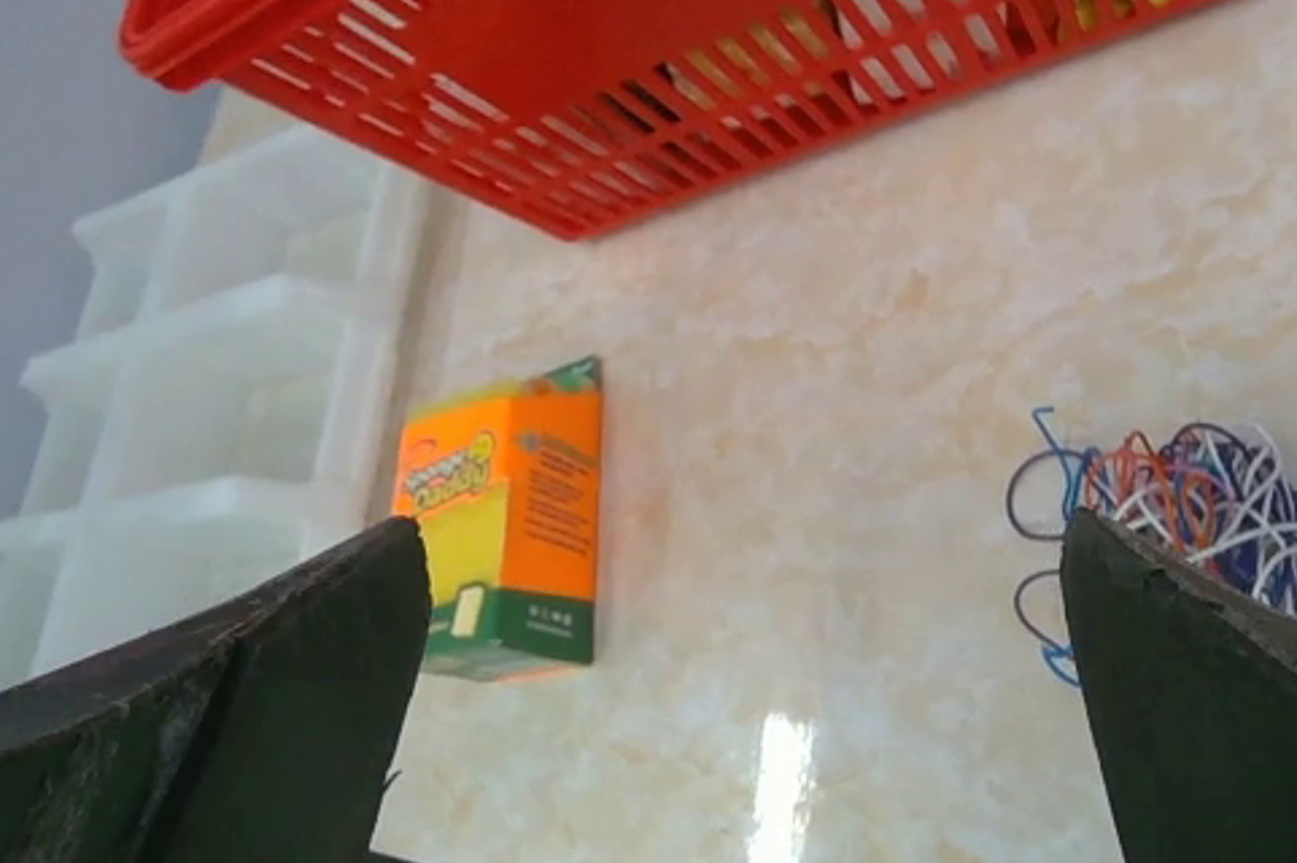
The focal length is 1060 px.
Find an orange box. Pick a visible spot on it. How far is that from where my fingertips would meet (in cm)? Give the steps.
Where the fingertips would meet: pixel (747, 532), depth ≈ 14.9 cm
Orange box: pixel (494, 462), depth ≈ 47.3 cm
Forward = object depth - fingertip depth = 47.3 - 14.9 = 32.4 cm
Right of the fingertips ≈ -12.1 cm
Down from the fingertips ≈ 1.3 cm
Straight-line distance = √(forward² + right² + down²) = √(32.4² + (-12.1)² + 1.3²) = 34.6 cm
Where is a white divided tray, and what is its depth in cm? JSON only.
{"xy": [219, 392], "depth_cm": 67.3}
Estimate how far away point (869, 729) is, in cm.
41.3
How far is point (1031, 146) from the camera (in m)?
0.47
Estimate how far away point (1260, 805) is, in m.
0.09
